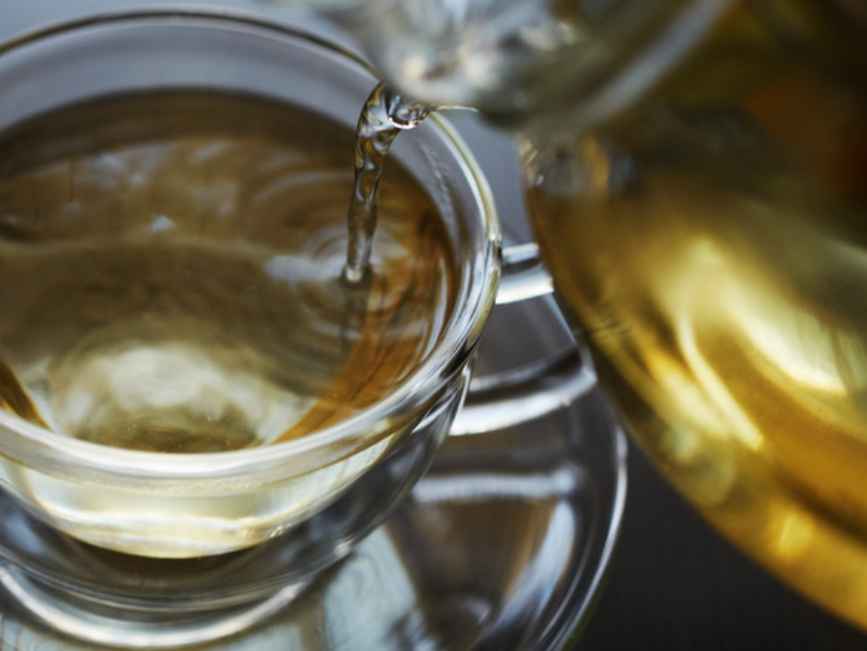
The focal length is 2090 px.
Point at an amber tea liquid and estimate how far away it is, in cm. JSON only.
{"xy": [172, 275], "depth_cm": 33.0}
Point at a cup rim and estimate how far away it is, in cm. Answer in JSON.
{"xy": [128, 458], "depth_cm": 26.7}
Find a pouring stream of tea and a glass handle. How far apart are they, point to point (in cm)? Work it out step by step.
Pouring stream of tea: at (370, 168), depth ≈ 30.5 cm
Glass handle: at (527, 378), depth ≈ 35.4 cm
Offset across the image ≈ 4.3 cm
Depth offset = 35.4 − 30.5 = 4.9 cm
Total distance = √(offset across the image² + depth offset²) = √(4.3² + 4.9²) = 6.5 cm
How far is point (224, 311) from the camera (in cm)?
32.7
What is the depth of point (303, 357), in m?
0.318
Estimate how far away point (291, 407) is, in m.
0.315
